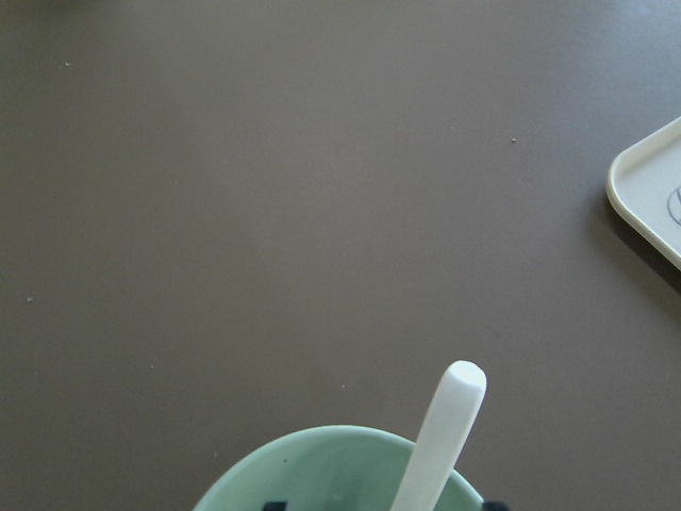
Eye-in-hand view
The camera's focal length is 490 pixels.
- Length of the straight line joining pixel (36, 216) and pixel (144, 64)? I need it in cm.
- About 15 centimetres.
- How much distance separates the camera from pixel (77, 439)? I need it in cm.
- About 26 centimetres.
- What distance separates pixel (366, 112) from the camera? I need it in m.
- About 0.36 metres.
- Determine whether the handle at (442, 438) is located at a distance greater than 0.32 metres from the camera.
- No.
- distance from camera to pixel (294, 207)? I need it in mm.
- About 323 millimetres.
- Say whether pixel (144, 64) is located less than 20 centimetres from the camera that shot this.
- No.
